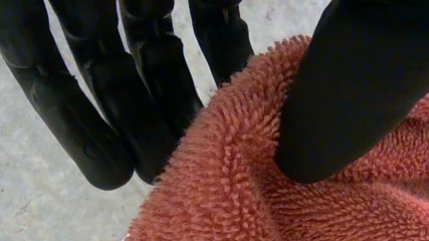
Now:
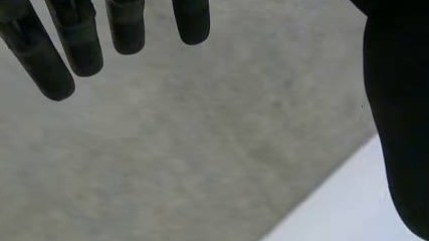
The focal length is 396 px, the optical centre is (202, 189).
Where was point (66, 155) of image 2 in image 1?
out of view
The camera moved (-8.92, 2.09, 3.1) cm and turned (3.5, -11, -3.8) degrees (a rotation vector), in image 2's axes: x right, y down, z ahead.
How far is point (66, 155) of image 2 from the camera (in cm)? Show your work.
Match in image 1: out of view, so can't triangulate
Estimated depth ≈ 54.6 cm
